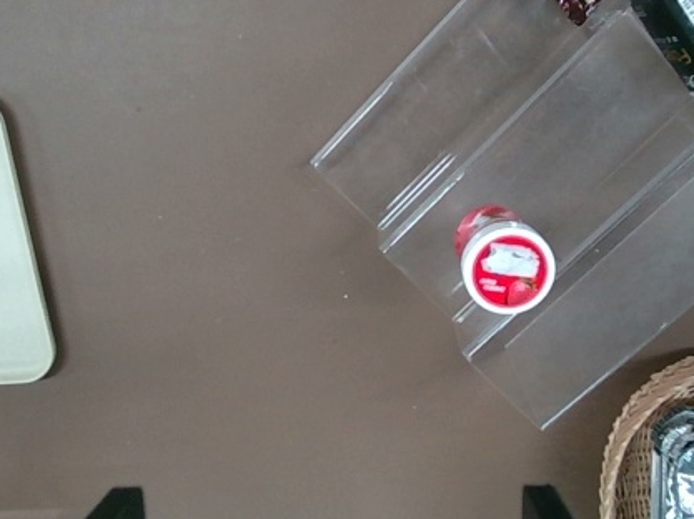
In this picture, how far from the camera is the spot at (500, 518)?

Roughly 24.4 in

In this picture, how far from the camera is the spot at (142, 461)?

Roughly 24.9 in

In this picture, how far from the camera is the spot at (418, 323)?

Roughly 22.6 in

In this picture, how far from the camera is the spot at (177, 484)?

Roughly 25.0 in

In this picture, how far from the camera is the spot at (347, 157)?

Roughly 21.3 in

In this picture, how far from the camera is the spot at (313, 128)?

Roughly 21.1 in

